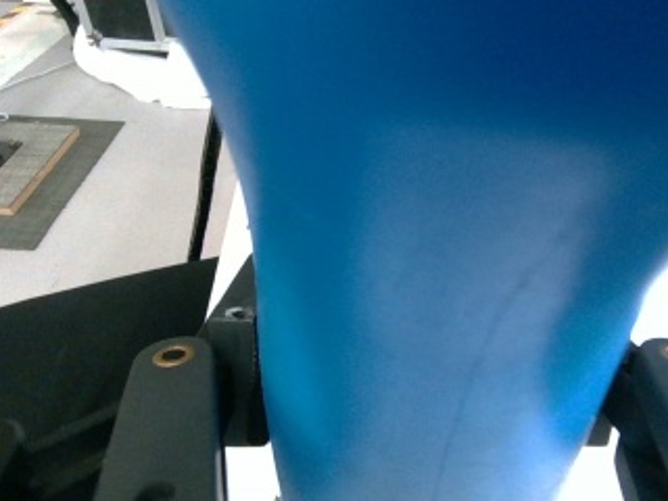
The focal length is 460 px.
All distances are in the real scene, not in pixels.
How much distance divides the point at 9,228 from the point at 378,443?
4.606 feet

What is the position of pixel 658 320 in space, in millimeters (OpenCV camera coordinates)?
(163, 35, 219)

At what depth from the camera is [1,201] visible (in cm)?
123.6

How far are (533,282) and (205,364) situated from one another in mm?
52

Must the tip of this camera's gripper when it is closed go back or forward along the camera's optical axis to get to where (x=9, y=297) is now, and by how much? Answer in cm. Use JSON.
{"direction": "forward", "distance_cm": 93.5}

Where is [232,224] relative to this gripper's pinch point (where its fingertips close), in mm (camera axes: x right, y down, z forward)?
(-72, -21, 149)

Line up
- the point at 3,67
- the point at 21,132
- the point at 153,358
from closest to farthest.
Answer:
the point at 153,358 → the point at 21,132 → the point at 3,67

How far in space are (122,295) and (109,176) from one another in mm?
1160

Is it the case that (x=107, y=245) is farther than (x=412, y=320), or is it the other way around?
(x=107, y=245)

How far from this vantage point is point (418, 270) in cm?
5.1

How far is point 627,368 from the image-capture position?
0.075m

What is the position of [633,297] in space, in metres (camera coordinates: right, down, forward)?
(0.038, 0.006, 0.055)

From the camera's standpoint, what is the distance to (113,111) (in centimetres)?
160.8

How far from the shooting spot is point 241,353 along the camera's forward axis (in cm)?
8.3

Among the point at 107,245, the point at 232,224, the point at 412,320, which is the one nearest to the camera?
the point at 412,320

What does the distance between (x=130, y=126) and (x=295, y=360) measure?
168.4cm

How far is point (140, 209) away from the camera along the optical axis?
49.58 inches

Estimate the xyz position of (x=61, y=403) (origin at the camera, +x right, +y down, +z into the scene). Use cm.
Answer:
(-16.3, 9.2, 27.9)

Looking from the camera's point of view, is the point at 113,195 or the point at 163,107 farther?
the point at 163,107

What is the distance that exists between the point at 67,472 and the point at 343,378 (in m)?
0.040

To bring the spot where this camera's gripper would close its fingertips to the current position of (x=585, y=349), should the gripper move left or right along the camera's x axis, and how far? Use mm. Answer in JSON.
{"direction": "right", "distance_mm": 20}

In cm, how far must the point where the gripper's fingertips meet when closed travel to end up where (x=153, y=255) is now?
113.3

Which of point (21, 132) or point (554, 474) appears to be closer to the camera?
point (554, 474)

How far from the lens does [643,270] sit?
0.169 ft

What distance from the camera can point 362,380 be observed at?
63 mm

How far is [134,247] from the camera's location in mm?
1163

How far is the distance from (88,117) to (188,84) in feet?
1.156
